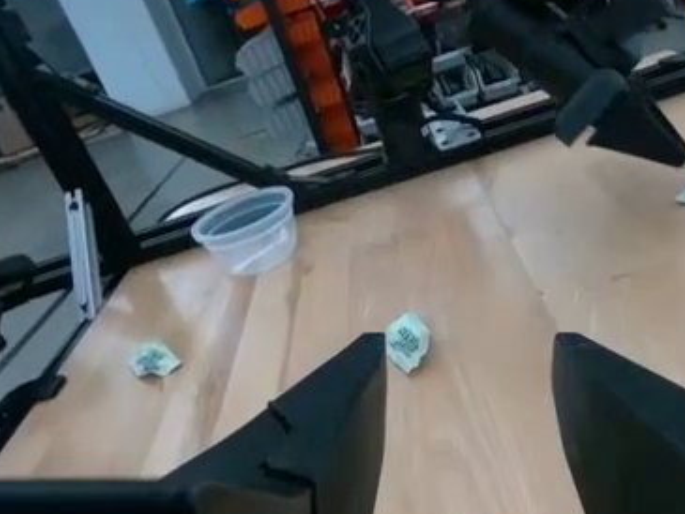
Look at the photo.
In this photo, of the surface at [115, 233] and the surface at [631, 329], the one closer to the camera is the surface at [631, 329].
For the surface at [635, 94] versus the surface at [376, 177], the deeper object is the surface at [376, 177].
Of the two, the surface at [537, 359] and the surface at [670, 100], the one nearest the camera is the surface at [537, 359].
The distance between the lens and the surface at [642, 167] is 0.519 metres.
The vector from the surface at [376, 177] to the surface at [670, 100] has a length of 0.335 metres.
